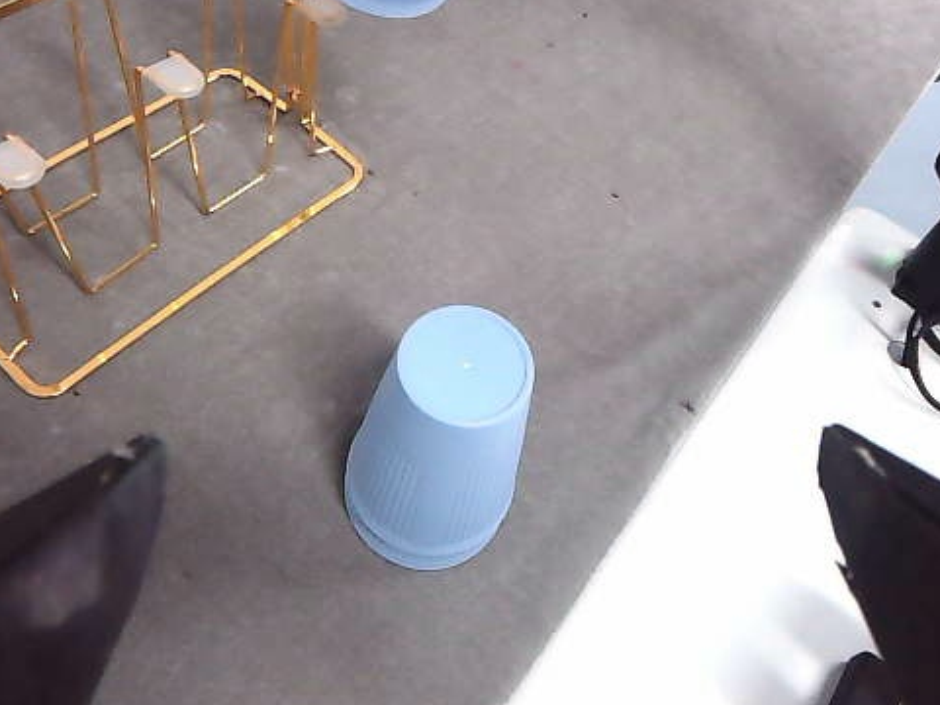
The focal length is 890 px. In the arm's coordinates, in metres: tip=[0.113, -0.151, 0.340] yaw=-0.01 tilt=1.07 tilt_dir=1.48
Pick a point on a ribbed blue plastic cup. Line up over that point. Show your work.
Ribbed blue plastic cup: at (437, 445)
Where the gripper would land: below the picture
Gap right in the picture ≈ 0.007 m
Gap up in the picture ≈ 0.111 m
Picture right, in the arm's axes = (cos(yaw), sin(yaw)) = (cos(-0.01), sin(-0.01)) = (1.000, -0.010)
Picture up, in the arm's axes = (-sin(yaw), cos(yaw)) = (0.010, 1.000)
Move = gap right × picture right + gap up × picture up = 0.007 × (1.000, -0.010) + 0.111 × (0.010, 1.000) = (0.008, 0.111) m
New position = tip + move = (0.113, -0.151) + (0.008, 0.111) = (0.121, -0.040) m
Length of the move = √(0.008² + 0.111²) = 0.111 m
Already lined up (within 0.02 m)? 0.111 ≥ 0.02, so no
